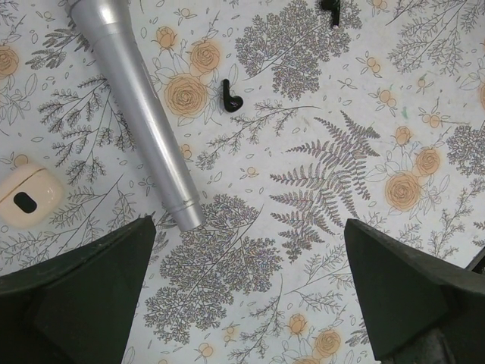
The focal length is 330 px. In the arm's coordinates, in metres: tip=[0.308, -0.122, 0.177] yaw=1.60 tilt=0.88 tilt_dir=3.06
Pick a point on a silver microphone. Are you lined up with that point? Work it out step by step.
Silver microphone: pixel (100, 17)
Where the gripper would land if lowered vertically: (228, 204)
Error right in the picture ≈ -0.104 m
Error up in the picture ≈ 0.151 m
Picture right, in the arm's axes = (cos(yaw), sin(yaw)) = (cos(1.60), sin(1.60)) = (-0.029, 1.000)
Picture up, in the arm's axes = (-sin(yaw), cos(yaw)) = (-1.000, -0.029)
Move = error right * picture right + error up * picture up = -0.104 * (-0.029, 1.000) + 0.151 * (-1.000, -0.029) = (-0.148, -0.108) m
New position = tip + move = (0.308, -0.122) + (-0.148, -0.108) = (0.160, -0.230) m
Distance to move = sqrt((-0.148)^2 + (-0.108)^2) = 0.183 m
Lined up (within 0.02 m)? 0.183 >= 0.02, so no
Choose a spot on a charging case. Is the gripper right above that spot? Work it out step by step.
Charging case: pixel (26, 197)
Where the gripper would land if lowered vertically: (228, 204)
Error right in the picture ≈ -0.168 m
Error up in the picture ≈ 0.008 m
Picture right, in the arm's axes = (cos(yaw), sin(yaw)) = (cos(1.60), sin(1.60)) = (-0.029, 1.000)
Picture up, in the arm's axes = (-sin(yaw), cos(yaw)) = (-1.000, -0.029)
Move = error right * picture right + error up * picture up = -0.168 * (-0.029, 1.000) + 0.008 * (-1.000, -0.029) = (-0.003, -0.168) m
New position = tip + move = (0.308, -0.122) + (-0.003, -0.168) = (0.305, -0.290) m
Distance to move = sqrt((-0.003)^2 + (-0.168)^2) = 0.168 m
Lined up (within 0.02 m)? 0.168 >= 0.02, so no
